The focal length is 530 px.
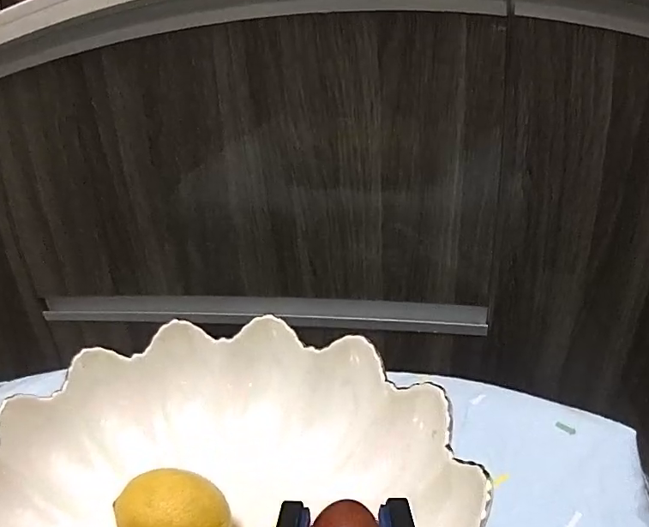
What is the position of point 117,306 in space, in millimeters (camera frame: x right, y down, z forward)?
(-266, 47, 646)

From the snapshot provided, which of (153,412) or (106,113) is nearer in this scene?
(153,412)

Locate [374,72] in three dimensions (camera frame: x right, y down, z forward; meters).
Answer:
(0.044, -0.181, 0.473)

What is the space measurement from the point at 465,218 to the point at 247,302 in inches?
10.37

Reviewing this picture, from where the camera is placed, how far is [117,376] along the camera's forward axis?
0.322 m

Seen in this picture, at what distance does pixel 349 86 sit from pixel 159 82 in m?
0.192

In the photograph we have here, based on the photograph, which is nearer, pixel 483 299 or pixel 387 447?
pixel 387 447

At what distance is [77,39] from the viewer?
0.496m

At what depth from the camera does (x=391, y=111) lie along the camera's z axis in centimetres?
48.7

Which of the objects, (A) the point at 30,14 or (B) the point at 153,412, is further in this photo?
(A) the point at 30,14

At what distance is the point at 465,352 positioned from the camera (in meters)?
0.588

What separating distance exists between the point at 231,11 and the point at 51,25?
0.647 ft

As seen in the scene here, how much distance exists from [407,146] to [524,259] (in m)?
0.167

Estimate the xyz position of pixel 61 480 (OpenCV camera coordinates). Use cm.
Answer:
(-16.6, 12.6, 27.9)

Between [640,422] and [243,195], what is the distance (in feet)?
1.862

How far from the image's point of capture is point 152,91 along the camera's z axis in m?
0.514

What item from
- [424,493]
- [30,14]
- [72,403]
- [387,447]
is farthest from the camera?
[30,14]

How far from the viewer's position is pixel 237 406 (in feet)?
1.074

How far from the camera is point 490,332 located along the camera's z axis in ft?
1.875

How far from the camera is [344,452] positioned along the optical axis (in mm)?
292

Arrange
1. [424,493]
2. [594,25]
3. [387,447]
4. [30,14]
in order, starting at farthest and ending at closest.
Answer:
[30,14], [594,25], [387,447], [424,493]

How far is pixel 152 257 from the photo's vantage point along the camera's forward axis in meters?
0.606

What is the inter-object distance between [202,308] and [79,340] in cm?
21.7
